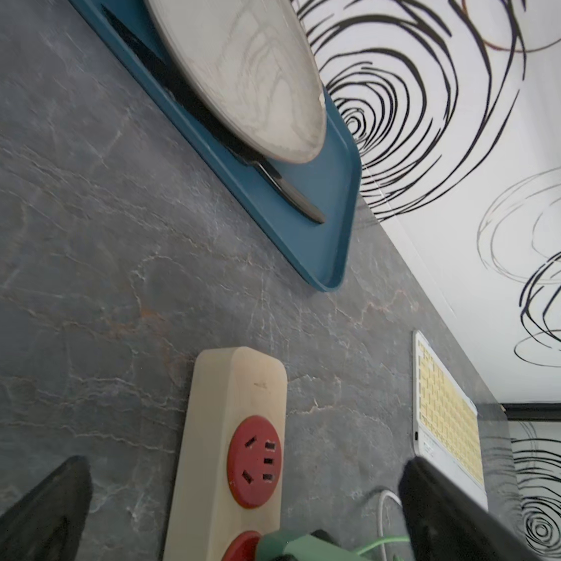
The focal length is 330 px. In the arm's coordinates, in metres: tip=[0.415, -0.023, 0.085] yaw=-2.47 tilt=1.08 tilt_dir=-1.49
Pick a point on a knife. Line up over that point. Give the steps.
Knife: at (166, 73)
Spot straight below the gripper: (118, 447)
Offset right in the image: about -0.001 m
Offset up in the image: about 0.198 m
Image right, in the arm's axes = (cos(yaw), sin(yaw)) = (cos(-2.47), sin(-2.47)) = (-0.783, -0.622)
Image up, in the arm's axes = (-sin(yaw), cos(yaw)) = (0.622, -0.783)
Move = offset right * image right + offset up * image up = -0.001 * (-0.783, -0.622) + 0.198 * (0.622, -0.783) = (0.124, -0.154) m
New position = tip + move = (0.415, -0.023) + (0.124, -0.154) = (0.539, -0.177) m
Length of the move = sqrt(0.124^2 + (-0.154)^2) = 0.198 m
Already lined up (within 0.02 m)? 0.198 >= 0.02, so no
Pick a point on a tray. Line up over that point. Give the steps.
Tray: at (315, 245)
Spot straight below the gripper: (118, 447)
Offset right in the image: about 0.162 m
Offset up in the image: about 0.145 m
Image right, in the arm's axes = (cos(yaw), sin(yaw)) = (cos(-2.47), sin(-2.47)) = (-0.783, -0.622)
Image up, in the arm's axes = (-sin(yaw), cos(yaw)) = (0.622, -0.783)
Move = offset right * image right + offset up * image up = 0.162 * (-0.783, -0.622) + 0.145 * (0.622, -0.783) = (-0.037, -0.214) m
New position = tip + move = (0.415, -0.023) + (-0.037, -0.214) = (0.378, -0.237) m
Length of the move = sqrt((-0.037)^2 + (-0.214)^2) = 0.217 m
Already lined up (within 0.02 m)? 0.217 >= 0.02, so no
